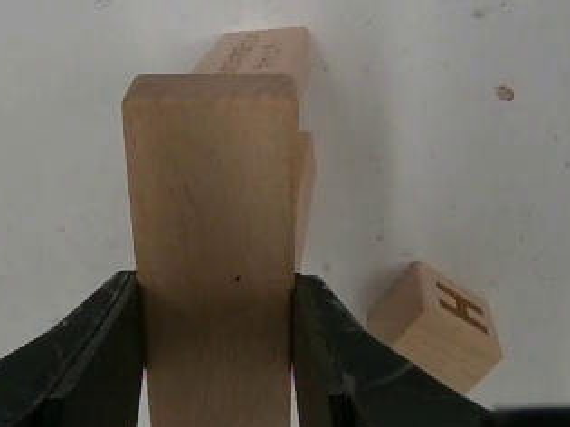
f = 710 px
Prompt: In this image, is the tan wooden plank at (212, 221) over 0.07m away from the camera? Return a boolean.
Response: true

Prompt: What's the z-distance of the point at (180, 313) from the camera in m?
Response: 0.136m

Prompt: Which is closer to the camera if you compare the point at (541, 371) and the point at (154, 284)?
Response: the point at (154, 284)

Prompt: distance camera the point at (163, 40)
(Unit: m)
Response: 0.212m

